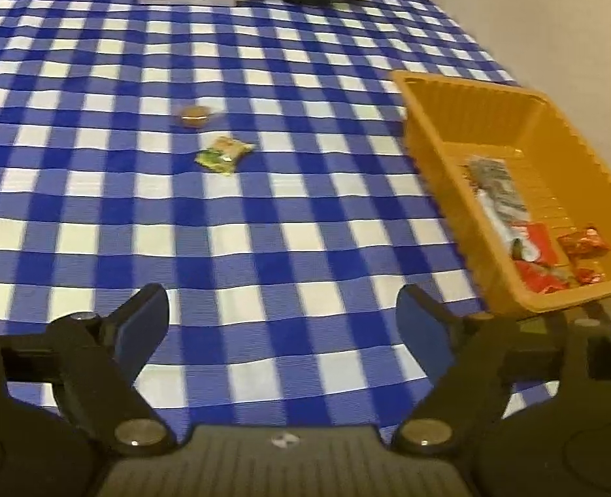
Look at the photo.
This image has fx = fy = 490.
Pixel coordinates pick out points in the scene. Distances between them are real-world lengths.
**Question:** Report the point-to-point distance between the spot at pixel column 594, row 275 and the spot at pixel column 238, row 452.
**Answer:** 406mm.

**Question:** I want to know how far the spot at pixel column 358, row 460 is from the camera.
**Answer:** 61mm.

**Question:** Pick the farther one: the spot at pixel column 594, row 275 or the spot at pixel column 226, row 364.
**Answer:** The spot at pixel column 594, row 275.

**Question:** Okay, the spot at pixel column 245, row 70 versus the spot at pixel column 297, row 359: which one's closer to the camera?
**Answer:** The spot at pixel column 297, row 359.

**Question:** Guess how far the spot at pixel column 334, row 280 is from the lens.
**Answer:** 344mm.

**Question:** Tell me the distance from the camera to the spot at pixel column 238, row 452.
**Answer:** 61mm.

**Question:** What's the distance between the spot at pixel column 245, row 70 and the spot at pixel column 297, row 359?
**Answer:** 334mm.

